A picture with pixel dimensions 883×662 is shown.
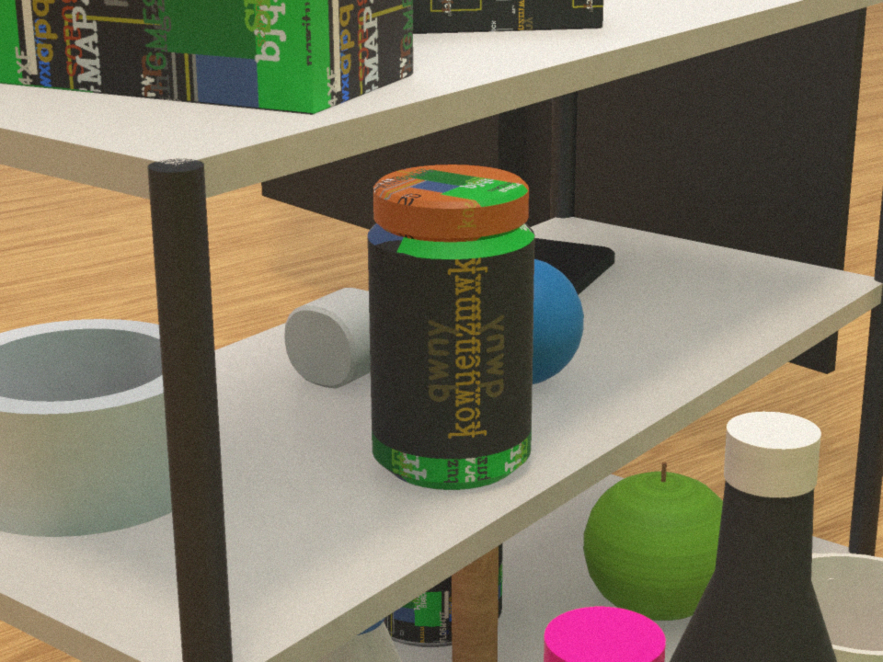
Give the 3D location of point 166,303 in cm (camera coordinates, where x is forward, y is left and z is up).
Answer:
(42.0, 7.4, 0.7)

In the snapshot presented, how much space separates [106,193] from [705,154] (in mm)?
872

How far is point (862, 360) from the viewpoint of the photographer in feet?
3.95

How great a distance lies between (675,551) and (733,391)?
108 millimetres

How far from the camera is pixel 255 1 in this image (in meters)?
0.47

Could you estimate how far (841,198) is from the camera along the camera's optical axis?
2.988ft

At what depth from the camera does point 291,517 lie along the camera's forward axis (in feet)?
1.90

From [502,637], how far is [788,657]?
0.31m

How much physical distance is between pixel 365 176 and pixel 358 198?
21 millimetres

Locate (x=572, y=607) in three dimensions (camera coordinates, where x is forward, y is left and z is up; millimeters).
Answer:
(835, -70, -147)

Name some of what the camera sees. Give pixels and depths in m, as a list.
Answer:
- plug (330, 338): 0.685 m

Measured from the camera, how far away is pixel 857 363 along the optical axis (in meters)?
1.20

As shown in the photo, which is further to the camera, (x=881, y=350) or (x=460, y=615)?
(x=881, y=350)

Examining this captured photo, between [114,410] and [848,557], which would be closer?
[114,410]

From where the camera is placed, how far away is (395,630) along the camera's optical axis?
2.610ft

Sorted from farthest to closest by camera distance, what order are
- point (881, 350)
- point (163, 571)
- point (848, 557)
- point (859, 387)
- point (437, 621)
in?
1. point (859, 387)
2. point (881, 350)
3. point (437, 621)
4. point (848, 557)
5. point (163, 571)

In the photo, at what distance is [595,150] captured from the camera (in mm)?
1043

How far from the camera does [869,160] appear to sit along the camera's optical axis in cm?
179.5
